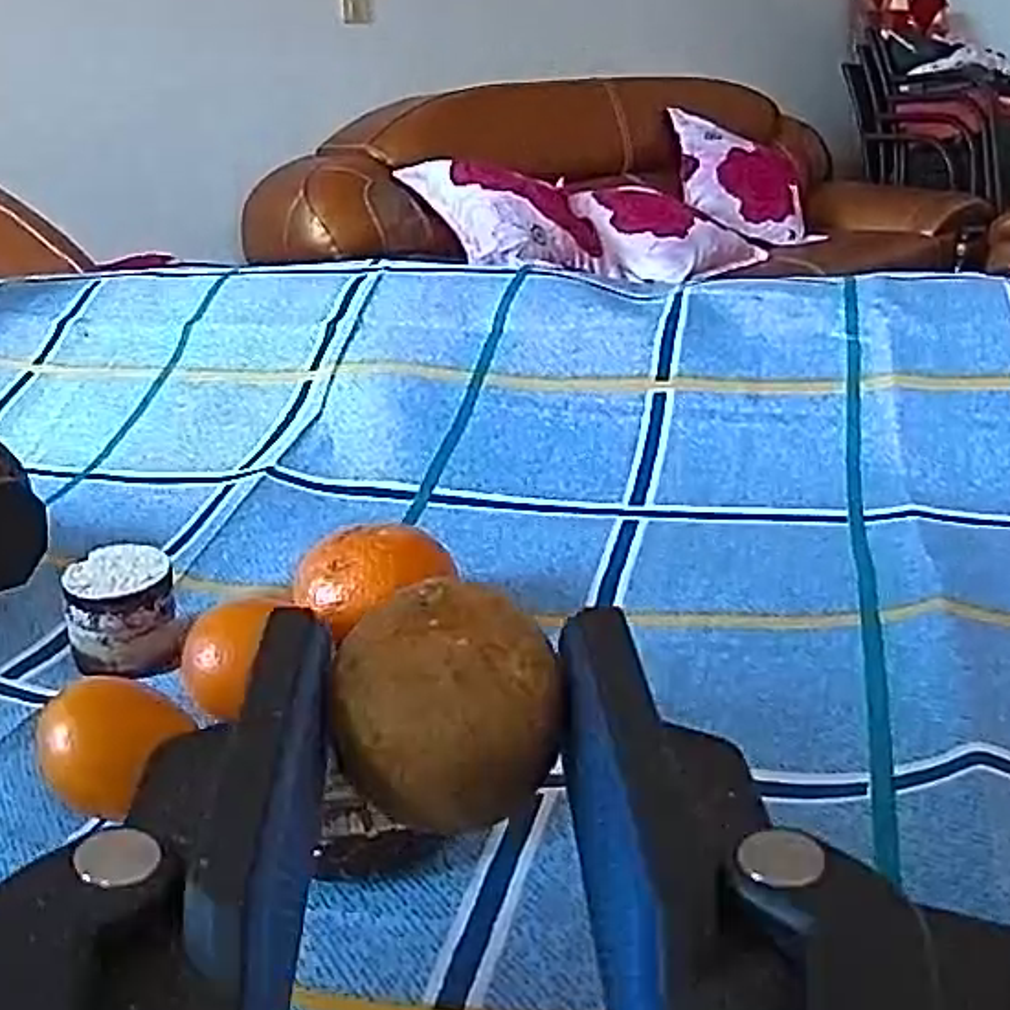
the brownish fruit at pixel x=445, y=695 depth from viewpoint - 10.6 cm
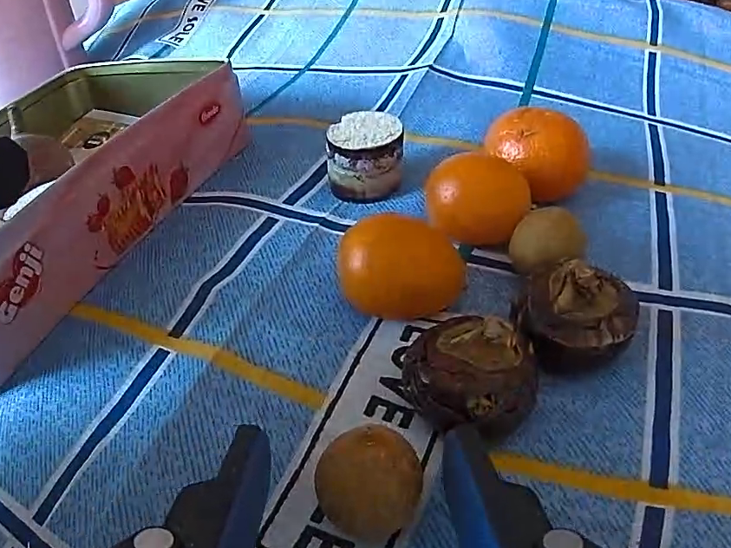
the small brown fruit at pixel x=368, y=477 depth from viewpoint - 11.4 cm
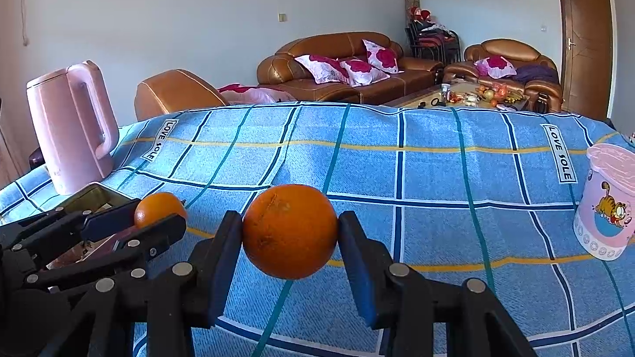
the orange at pixel x=290, y=224 depth from viewpoint - 10.8 cm
